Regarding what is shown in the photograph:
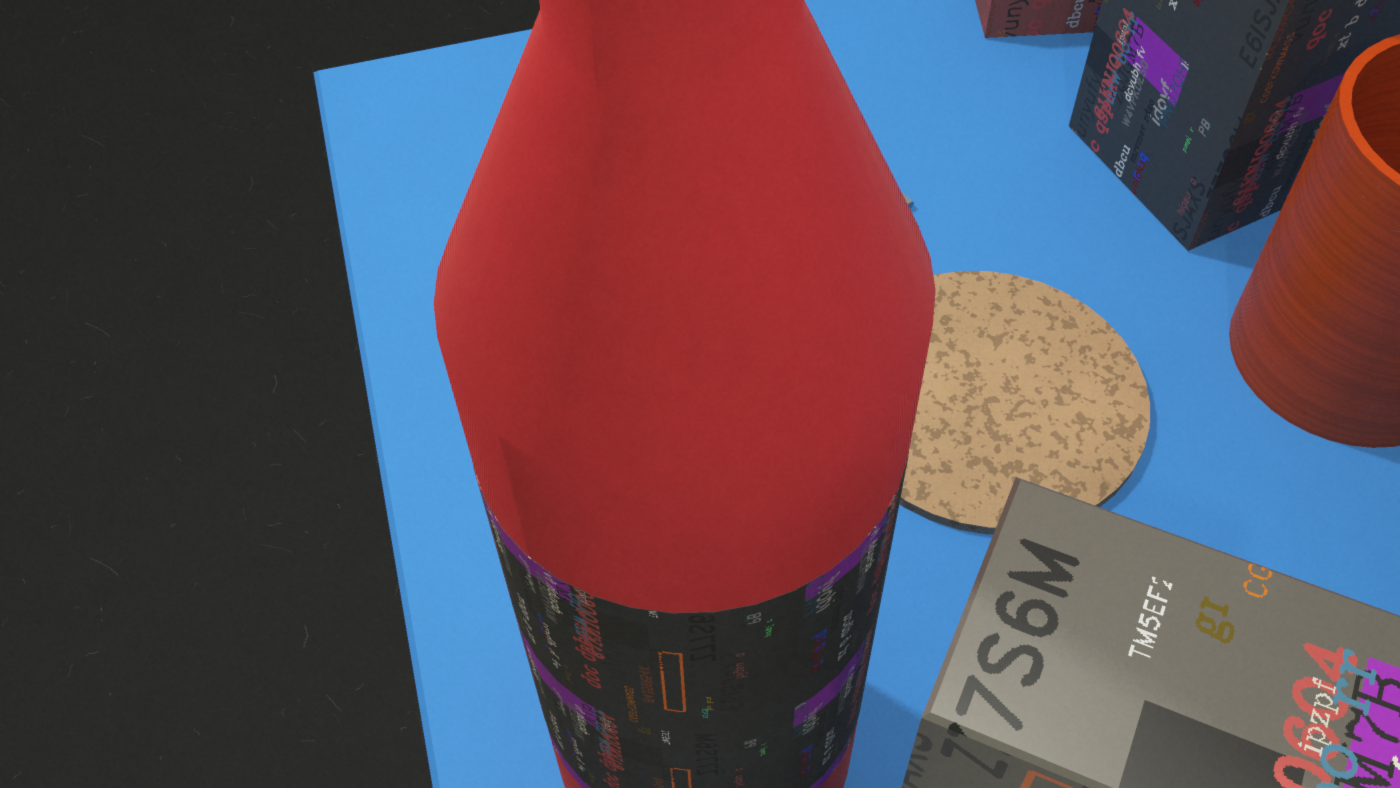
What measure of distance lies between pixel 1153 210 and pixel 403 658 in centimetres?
92.2

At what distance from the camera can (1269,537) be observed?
0.39 m

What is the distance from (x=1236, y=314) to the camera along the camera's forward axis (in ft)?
1.42

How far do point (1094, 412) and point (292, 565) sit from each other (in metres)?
1.02

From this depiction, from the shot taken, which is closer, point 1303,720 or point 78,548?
point 1303,720

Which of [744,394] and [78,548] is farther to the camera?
[78,548]

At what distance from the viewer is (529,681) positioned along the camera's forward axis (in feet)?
1.22

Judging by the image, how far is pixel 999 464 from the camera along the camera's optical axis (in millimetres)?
405

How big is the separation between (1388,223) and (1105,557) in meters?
0.21

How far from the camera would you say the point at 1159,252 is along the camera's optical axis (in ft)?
1.50

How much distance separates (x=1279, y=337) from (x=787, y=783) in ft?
0.69

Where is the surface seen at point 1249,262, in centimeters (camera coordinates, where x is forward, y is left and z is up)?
(45.3, -18.0, 4.3)

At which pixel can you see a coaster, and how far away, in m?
(1020, 401), 0.418 m

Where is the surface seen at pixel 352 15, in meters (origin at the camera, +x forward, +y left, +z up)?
(1.742, 0.436, 0.475)

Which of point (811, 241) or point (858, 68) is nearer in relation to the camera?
point (811, 241)

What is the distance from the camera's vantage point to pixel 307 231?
1.53m

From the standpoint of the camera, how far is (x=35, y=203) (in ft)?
5.13

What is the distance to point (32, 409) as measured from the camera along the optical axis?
55.04 inches
